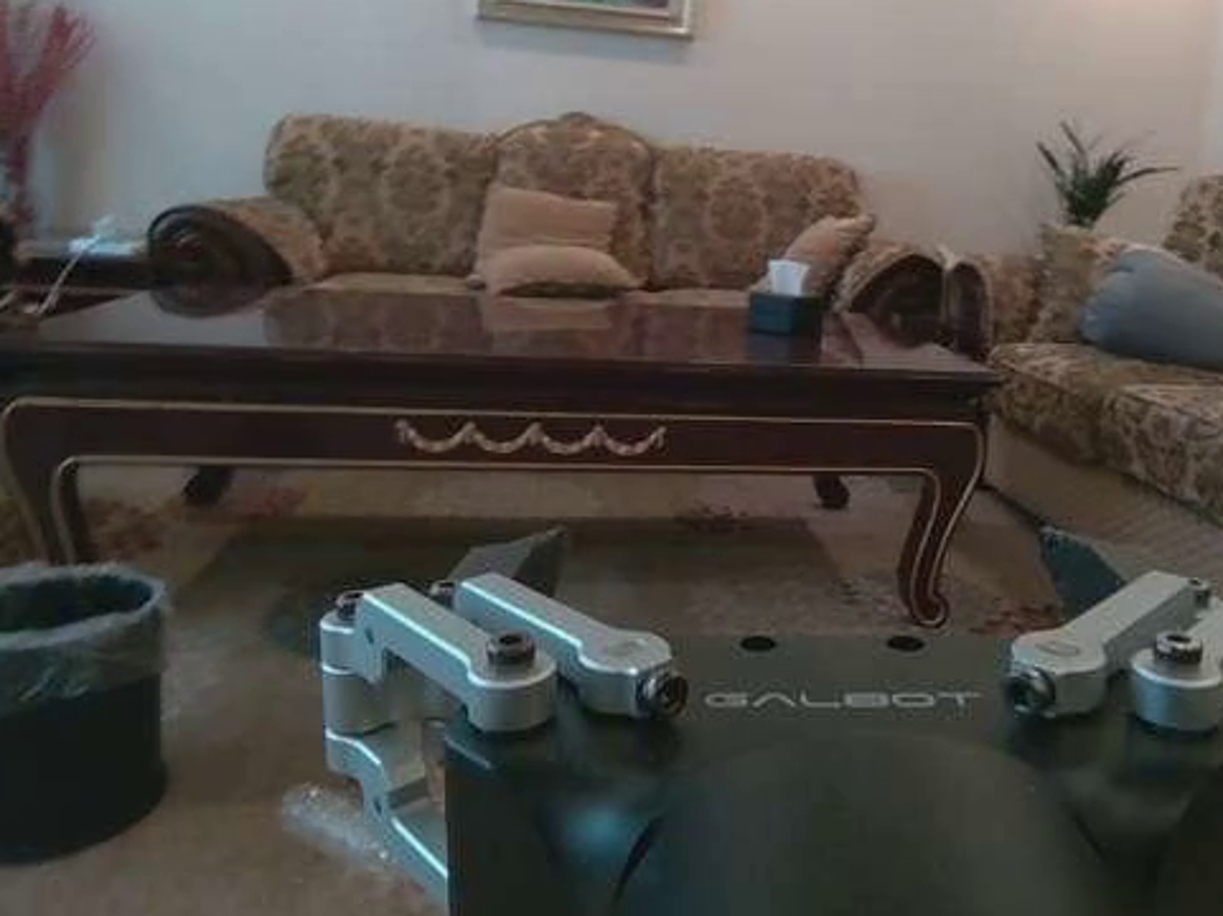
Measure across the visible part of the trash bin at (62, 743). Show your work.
Physical size ≈ 34.1 cm
Opposite edges: (62, 568), (62, 853)
Apparent size = 853 - 568 = 285 px
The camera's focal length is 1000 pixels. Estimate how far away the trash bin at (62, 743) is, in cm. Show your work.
Distance from the camera = focal length × physical size / apparent size = 1000 × 34.1 / 285 = 119.6 cm
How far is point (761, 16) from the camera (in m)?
3.841
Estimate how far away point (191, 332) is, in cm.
171.7
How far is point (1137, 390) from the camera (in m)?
2.115
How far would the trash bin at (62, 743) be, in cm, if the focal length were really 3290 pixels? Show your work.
Distance from the camera = focal length × physical size / apparent size = 3290 × 34.1 / 285 = 393.6 cm
